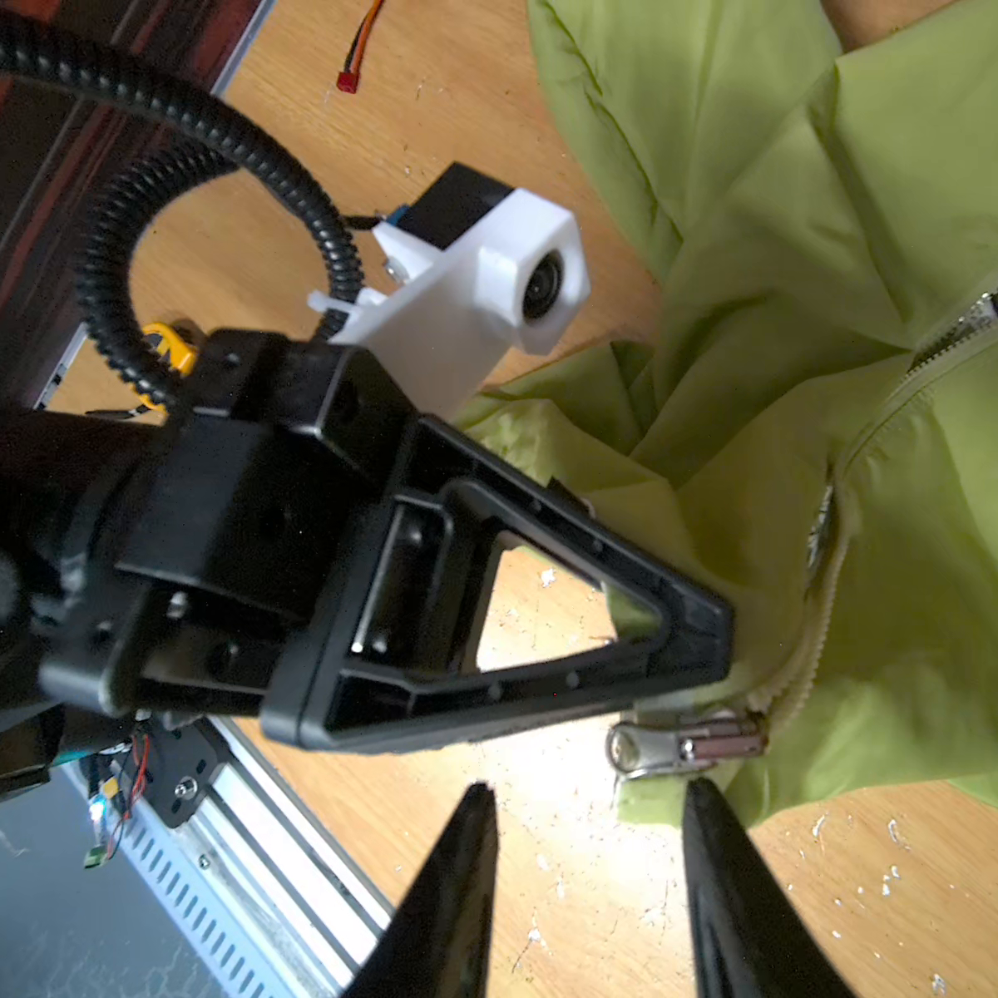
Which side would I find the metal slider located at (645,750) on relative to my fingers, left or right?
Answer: Right.
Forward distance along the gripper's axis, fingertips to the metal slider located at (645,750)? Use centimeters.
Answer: Approx. 1.6 cm.
